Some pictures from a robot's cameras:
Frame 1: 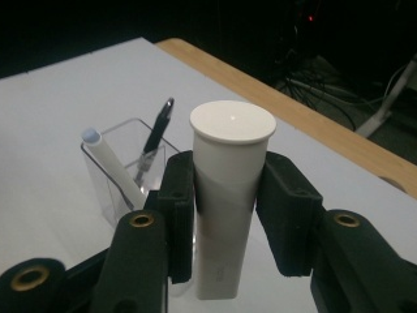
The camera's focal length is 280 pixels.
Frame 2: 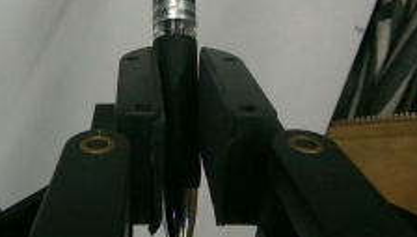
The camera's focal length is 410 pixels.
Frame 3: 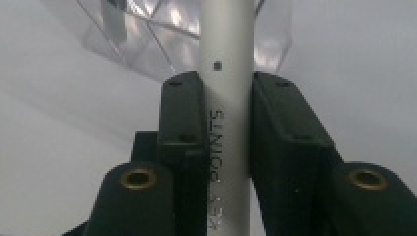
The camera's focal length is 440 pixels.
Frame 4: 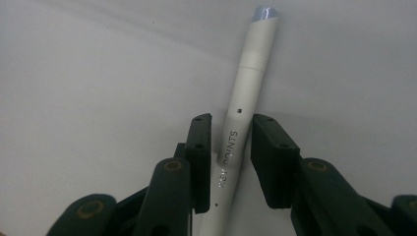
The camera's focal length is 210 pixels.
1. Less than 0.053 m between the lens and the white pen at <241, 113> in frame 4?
no
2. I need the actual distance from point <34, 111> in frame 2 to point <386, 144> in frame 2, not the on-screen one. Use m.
0.189
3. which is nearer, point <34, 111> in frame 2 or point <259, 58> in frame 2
point <34, 111> in frame 2
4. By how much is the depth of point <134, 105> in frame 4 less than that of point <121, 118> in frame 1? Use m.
0.307
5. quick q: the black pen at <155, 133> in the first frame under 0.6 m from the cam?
yes
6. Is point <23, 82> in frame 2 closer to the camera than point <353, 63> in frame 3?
yes
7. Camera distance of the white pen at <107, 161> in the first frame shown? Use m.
0.212
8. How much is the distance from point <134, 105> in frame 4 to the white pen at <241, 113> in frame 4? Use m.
0.063
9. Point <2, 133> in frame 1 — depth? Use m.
0.374
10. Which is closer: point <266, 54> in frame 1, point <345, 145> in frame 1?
point <345, 145> in frame 1
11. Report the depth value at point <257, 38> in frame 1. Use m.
1.599
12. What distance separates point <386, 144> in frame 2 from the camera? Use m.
0.239
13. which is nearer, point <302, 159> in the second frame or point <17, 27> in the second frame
point <302, 159> in the second frame
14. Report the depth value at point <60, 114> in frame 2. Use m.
0.190
